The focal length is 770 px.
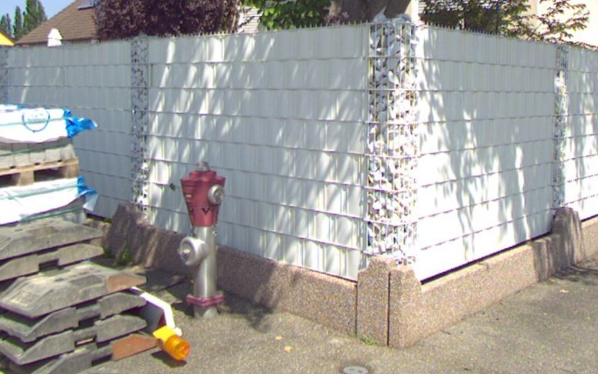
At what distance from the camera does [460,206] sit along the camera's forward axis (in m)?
5.51

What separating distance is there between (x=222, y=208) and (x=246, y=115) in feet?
2.50

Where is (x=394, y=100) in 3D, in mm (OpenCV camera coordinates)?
(589, -518, 4772)

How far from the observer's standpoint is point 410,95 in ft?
15.8

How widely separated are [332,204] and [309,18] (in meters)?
1.72

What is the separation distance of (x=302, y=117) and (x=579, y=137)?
3.33m

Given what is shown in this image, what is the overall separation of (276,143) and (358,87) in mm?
839

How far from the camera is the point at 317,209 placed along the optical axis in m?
5.34

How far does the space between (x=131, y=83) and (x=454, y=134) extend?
297cm

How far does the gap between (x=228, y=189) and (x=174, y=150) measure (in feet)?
2.43

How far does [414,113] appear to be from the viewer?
15.9 ft

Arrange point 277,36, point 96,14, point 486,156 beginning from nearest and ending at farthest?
point 277,36, point 486,156, point 96,14

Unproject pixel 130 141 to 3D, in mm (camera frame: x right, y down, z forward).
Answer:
(-1527, -401, 6853)

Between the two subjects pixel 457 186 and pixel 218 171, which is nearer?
pixel 457 186

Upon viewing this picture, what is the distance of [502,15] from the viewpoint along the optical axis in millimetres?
11711

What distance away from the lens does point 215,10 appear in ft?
53.2

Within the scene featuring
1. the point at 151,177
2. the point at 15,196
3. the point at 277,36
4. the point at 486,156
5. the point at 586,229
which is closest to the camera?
the point at 15,196

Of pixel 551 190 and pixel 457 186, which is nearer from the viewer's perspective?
pixel 457 186

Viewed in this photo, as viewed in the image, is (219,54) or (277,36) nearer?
(277,36)

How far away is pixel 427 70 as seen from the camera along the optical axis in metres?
5.01

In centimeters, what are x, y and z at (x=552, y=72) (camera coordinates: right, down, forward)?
(221, -98, 678)

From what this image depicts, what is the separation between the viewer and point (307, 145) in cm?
534

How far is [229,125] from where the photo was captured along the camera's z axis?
5.92 m
